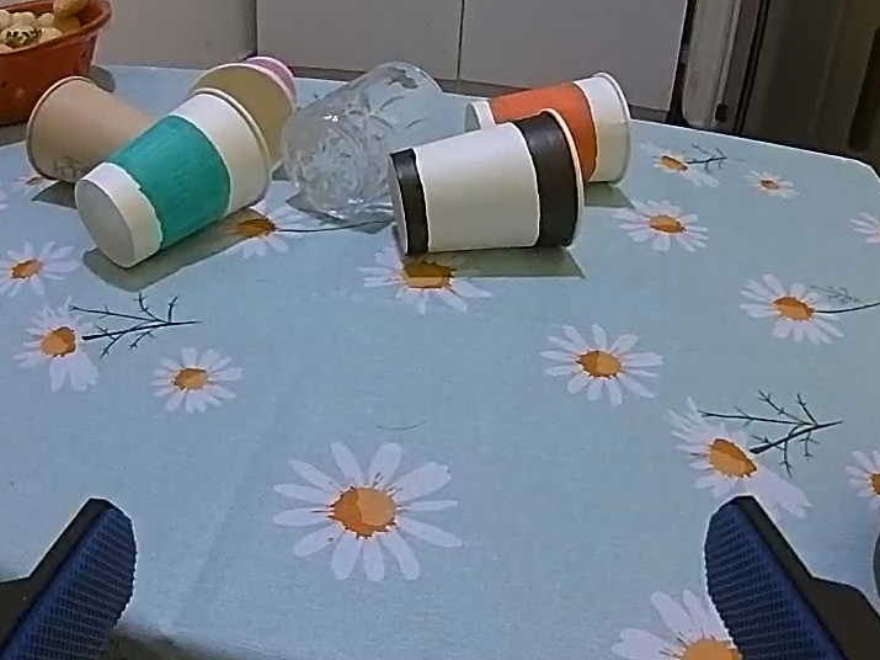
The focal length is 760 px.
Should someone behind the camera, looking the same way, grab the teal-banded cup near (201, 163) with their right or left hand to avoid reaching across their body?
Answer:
left
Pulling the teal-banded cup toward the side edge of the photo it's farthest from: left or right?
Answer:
right
